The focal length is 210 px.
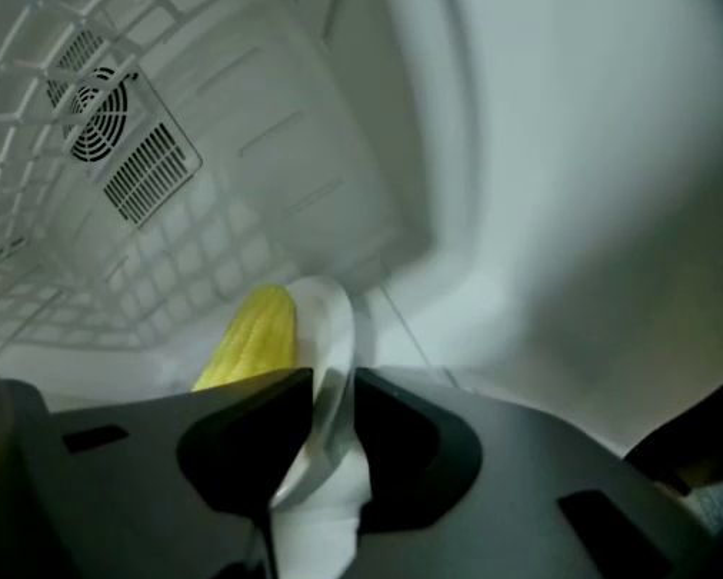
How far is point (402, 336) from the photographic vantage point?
13.1 centimetres

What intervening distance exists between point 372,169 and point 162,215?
0.184 m

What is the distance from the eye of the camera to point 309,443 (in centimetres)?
10.5

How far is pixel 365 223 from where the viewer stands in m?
0.182

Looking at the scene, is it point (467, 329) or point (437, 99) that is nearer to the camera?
point (437, 99)

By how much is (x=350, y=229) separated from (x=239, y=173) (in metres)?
0.103

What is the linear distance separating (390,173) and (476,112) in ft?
0.335

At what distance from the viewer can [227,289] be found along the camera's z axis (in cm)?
18.6

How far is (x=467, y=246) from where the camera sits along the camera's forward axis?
0.405 feet

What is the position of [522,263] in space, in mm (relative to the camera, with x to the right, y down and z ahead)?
(73, -10, 87)

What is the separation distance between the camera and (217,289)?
0.599 ft

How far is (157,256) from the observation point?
148 mm

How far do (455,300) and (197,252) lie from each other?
0.209 meters

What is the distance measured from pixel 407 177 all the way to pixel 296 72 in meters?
0.111

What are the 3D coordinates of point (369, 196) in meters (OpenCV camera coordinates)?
(0.008, -0.077, 0.170)

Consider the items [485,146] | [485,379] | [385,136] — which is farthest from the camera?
[385,136]

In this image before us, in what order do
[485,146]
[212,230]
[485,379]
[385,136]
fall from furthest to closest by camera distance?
[212,230], [385,136], [485,379], [485,146]

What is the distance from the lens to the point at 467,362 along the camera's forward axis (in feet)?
0.334

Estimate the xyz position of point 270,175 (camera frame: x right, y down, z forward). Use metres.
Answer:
(-0.069, -0.088, 0.143)

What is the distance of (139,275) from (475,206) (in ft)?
0.927

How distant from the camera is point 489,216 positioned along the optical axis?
0.090m

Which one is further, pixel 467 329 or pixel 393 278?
pixel 393 278
